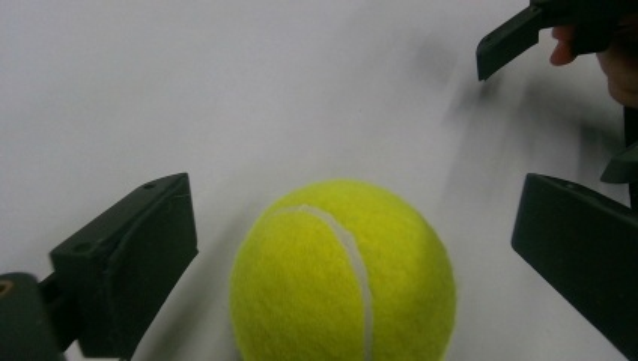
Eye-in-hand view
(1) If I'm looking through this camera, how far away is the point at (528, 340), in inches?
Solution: ~5.9 in
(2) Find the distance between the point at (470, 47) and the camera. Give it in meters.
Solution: ~0.251 m
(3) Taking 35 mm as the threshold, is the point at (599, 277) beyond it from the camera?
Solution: yes
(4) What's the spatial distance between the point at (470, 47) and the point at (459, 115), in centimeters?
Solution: ~7.7 cm
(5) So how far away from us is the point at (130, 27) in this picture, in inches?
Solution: ~6.6 in
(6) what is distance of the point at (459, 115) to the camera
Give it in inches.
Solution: ~8.3 in
